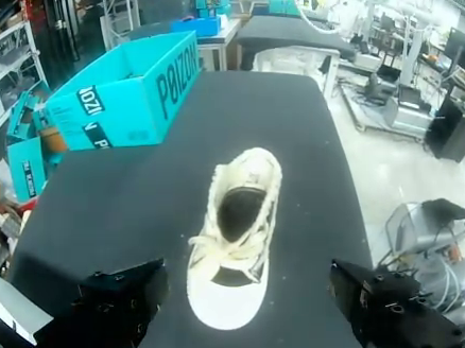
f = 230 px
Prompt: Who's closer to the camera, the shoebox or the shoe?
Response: The shoe.

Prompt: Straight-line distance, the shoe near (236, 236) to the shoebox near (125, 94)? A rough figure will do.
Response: 13 in.

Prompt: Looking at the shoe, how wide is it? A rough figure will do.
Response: 3 in.

